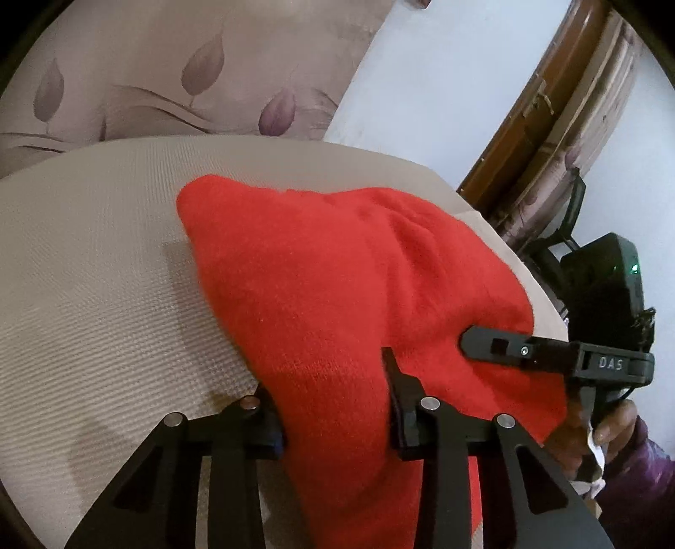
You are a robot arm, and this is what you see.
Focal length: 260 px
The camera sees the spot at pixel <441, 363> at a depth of 132 mm.
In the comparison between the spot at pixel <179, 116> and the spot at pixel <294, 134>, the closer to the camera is the spot at pixel <179, 116>.
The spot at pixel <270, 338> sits 86 mm from the camera.
